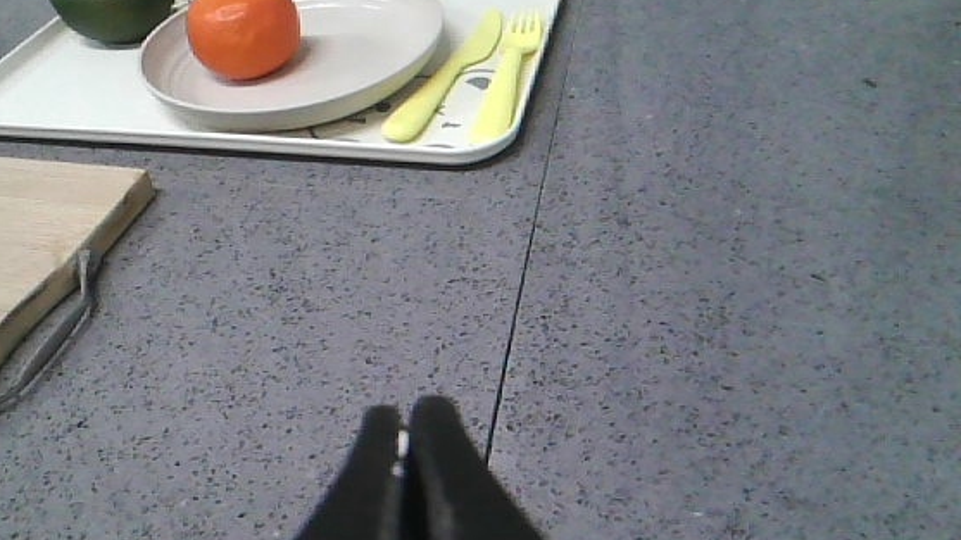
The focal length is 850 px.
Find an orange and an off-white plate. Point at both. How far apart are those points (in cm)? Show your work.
Orange: pixel (242, 28), depth: about 52.3 cm
Off-white plate: pixel (359, 38), depth: about 58.6 cm
Difference in the image plane: about 6.9 cm
Depth difference = 58.6 - 52.3 = 6.3 cm
Distance = sqrt(difference in the image plane^2 + depth difference^2) = sqrt(6.9^2 + 6.3^2) = 9.3 cm
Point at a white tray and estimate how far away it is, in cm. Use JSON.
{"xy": [49, 92], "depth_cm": 58.1}
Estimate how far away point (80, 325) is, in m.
0.392
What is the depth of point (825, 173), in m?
0.425
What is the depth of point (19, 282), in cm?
39.9
